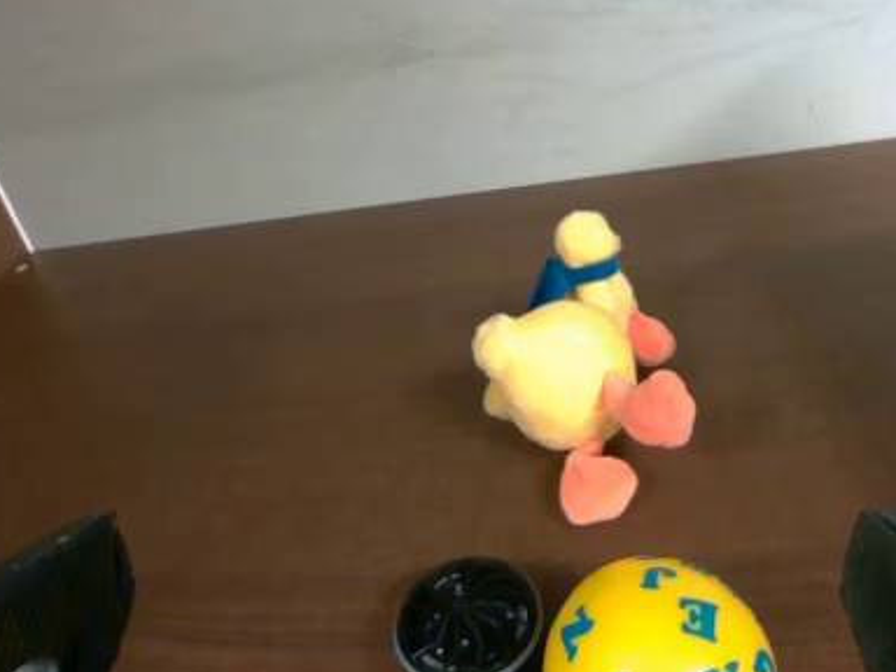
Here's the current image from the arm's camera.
[request] Is the yellow ball on the left or right of the gripper as seen in the photo?
[reply] It's right for the yellow ball.
[request] how far do I still have to push forward to be even with the yellow ball
Give it in cm. A rough figure will do.
[reply] 7cm or so.
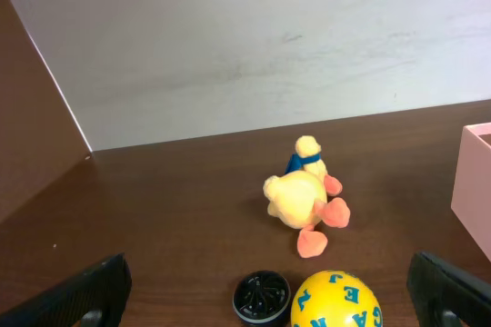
[request] Is the yellow ball on the left or right of the gripper as seen in the photo?
[reply] It's right for the yellow ball.
[request] how far do I still have to push forward to be even with the yellow ball
Give it in cm. A rough figure will do.
[reply] 7cm or so.
